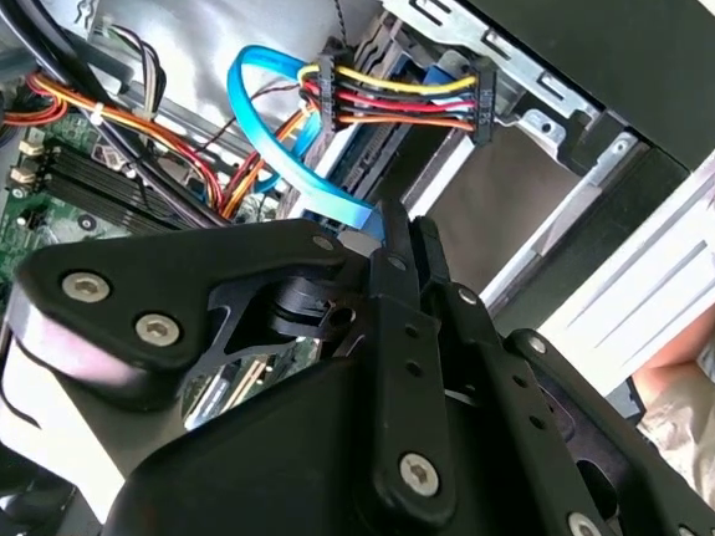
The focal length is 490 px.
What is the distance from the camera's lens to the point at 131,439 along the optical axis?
67 millimetres

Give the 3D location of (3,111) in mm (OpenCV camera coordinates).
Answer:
(-188, -83, 260)

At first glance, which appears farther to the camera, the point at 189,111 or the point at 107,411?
the point at 189,111

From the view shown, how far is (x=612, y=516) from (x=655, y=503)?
11 millimetres

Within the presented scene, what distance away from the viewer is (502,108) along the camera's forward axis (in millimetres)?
165

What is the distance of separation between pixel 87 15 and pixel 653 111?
24.6 centimetres

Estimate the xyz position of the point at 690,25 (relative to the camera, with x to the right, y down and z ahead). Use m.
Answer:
(0.096, -0.070, 0.139)

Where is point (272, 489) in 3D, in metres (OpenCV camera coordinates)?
(-0.011, 0.028, 0.061)

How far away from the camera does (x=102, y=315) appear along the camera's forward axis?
0.227 feet

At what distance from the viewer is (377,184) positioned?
0.602 ft

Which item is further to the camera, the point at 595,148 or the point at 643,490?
the point at 595,148

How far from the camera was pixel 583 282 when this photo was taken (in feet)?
0.60

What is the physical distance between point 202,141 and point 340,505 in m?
0.30

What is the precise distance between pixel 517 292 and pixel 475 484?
12.2 centimetres

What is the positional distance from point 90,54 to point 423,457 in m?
0.32

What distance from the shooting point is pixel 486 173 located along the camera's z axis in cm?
28.5

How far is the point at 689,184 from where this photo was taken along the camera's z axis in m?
0.36

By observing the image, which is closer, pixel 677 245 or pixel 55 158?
pixel 55 158

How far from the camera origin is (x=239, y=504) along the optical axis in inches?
2.27

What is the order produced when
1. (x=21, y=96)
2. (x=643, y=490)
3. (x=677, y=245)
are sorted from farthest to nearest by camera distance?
1. (x=677, y=245)
2. (x=21, y=96)
3. (x=643, y=490)

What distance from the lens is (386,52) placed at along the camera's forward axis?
193 millimetres

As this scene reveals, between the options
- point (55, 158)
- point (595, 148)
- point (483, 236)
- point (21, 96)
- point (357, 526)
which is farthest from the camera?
point (55, 158)

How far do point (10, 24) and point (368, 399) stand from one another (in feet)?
0.67
